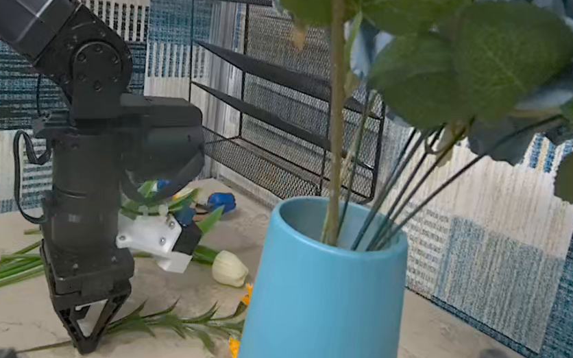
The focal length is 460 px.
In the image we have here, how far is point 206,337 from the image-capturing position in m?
0.499

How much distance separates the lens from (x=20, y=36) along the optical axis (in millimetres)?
301

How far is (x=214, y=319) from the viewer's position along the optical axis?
1.735ft

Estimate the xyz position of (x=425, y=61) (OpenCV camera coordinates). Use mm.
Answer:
(50, -41, 169)

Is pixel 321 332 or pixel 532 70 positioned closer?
pixel 532 70

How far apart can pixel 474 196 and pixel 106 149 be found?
1.534 feet

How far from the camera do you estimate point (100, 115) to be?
0.356m

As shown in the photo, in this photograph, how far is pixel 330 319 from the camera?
0.227 meters

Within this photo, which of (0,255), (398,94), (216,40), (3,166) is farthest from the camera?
(216,40)

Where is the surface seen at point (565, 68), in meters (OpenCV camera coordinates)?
(0.096, -0.037, 0.166)

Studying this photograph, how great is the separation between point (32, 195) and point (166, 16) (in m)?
0.378

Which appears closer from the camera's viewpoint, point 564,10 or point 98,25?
point 564,10

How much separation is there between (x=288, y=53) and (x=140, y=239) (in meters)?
0.458

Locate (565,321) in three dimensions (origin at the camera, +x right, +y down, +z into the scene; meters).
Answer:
(0.310, 0.145, 0.574)

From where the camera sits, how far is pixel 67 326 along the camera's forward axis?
1.376 feet

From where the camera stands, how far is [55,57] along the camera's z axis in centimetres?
32.0

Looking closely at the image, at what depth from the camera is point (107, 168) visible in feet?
1.233

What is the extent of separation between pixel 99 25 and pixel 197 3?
57.0cm

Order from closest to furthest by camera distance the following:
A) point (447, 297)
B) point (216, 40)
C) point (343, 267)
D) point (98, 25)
1. point (343, 267)
2. point (98, 25)
3. point (447, 297)
4. point (216, 40)

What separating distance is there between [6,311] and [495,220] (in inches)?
22.58

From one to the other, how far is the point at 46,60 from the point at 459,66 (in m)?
0.288

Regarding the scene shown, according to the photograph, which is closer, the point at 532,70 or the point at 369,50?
the point at 532,70

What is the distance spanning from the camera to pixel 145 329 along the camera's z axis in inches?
19.41
